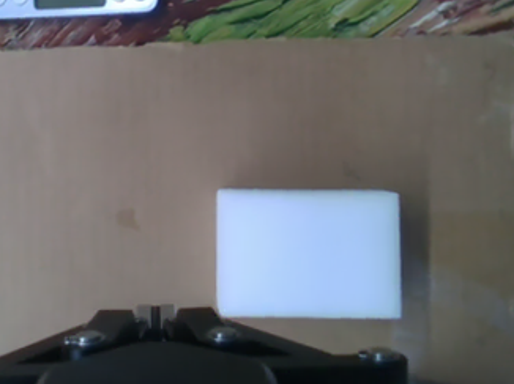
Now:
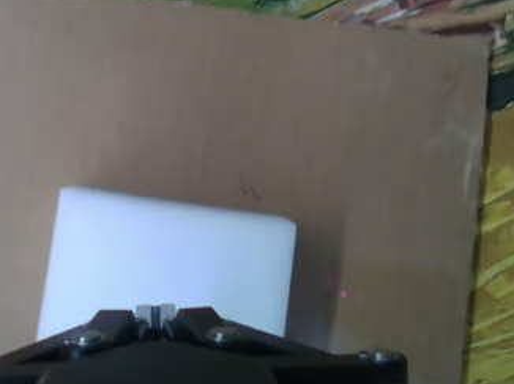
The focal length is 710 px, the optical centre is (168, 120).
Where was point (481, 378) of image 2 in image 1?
out of view
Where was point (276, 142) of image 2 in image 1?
[366, 134]
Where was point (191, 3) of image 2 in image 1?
[285, 38]
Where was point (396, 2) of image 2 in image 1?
[440, 14]
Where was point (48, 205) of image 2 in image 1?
[206, 205]
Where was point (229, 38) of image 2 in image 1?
[319, 60]
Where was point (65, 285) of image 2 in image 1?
[235, 262]
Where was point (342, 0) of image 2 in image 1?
[399, 19]
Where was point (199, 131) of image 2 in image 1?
[307, 134]
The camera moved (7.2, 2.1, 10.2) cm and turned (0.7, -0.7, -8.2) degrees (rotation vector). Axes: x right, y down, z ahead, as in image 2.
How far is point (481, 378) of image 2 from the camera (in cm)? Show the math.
Same point in image 1: out of view, so can't triangulate
Depth ~ 32.5 cm
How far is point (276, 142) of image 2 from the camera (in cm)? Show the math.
Same point in image 1: (366, 134)
Lens distortion: small
With the camera's turn undone = (366, 134) rotated by (-0.7, 0.7, 8.2) degrees = (371, 172)
Parallax in x = 371 - 276 = 95 px
Pixels from centre = 371 - 168 = 203 px
Depth = (focal length * move right - pixels from centre * move ahead) / parallax = (710 * 7.2 - 203 * 10.2) / 95 = (5112 - 2070.6) / 95 = 3041.4 / 95 = 32.0 cm
